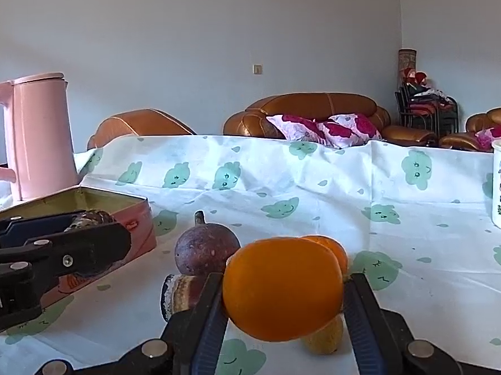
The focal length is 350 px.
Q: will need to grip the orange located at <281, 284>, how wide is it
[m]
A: 0.037m
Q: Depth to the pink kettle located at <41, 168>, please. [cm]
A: 48.5cm
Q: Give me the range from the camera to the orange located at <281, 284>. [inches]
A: 3.9in
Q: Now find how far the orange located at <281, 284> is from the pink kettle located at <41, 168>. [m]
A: 0.571m
